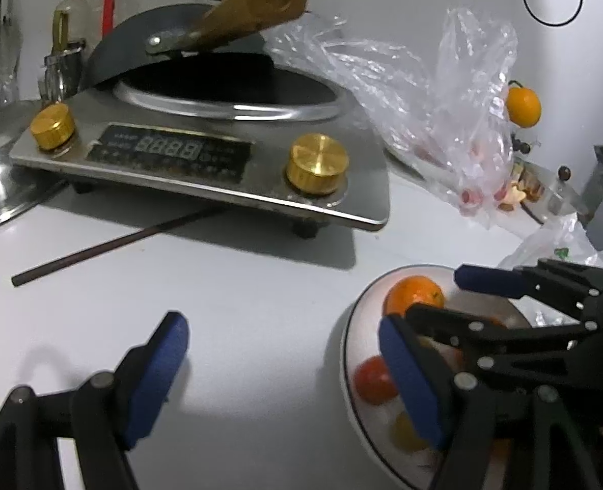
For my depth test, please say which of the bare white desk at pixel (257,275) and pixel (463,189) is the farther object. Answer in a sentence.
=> Pixel (463,189) is the farther one.
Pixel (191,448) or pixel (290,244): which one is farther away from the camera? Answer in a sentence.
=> Pixel (290,244) is the farther one.
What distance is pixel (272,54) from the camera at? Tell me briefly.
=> 34.0 cm.
